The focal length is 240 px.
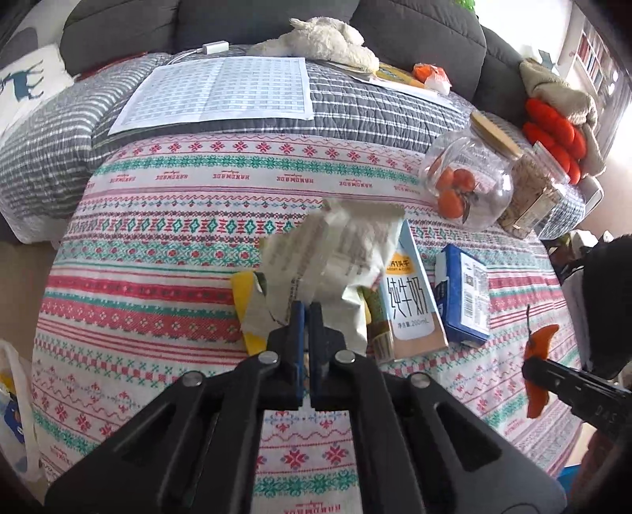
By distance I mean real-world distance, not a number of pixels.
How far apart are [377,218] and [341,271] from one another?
0.03 m

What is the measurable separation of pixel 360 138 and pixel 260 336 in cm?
30.9

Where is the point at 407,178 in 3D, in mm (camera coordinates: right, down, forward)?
(136, -96, 299)

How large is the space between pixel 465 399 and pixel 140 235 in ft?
1.09

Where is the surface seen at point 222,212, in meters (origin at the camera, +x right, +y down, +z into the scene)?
(-0.080, -0.036, 0.223)

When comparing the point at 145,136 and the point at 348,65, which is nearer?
the point at 145,136

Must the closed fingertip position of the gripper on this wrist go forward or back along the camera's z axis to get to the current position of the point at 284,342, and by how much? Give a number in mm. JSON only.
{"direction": "back", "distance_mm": 40}

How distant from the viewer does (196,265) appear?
188 millimetres

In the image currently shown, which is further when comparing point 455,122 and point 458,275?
point 455,122

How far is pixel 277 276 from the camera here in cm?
13.5

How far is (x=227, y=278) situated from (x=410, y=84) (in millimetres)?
567

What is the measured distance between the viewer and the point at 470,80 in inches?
24.63

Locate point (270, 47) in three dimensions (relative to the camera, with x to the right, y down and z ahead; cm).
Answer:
(-7.6, -42.9, 38.1)

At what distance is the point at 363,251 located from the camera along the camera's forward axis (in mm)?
122

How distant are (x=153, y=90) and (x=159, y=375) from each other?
1.295 ft

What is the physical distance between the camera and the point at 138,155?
0.24 m

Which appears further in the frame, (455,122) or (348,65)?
(348,65)

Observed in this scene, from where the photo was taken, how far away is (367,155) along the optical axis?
11.79 inches

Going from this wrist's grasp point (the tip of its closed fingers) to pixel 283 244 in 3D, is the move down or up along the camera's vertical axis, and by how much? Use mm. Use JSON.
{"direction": "up", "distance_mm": 37}

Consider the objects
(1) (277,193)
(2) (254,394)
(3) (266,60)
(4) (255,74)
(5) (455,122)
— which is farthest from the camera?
(5) (455,122)

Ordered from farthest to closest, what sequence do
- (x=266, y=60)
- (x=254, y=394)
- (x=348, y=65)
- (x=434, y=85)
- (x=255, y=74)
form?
(x=434, y=85) → (x=348, y=65) → (x=266, y=60) → (x=255, y=74) → (x=254, y=394)

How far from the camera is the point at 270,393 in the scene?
0.07 metres

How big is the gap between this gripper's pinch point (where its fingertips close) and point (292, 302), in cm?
1.3

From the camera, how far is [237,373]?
2.75 inches

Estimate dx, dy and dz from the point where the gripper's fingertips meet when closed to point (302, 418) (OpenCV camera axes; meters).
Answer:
(-0.002, 0.081, 0.007)

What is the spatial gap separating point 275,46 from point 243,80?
197mm

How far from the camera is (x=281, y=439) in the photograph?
126mm
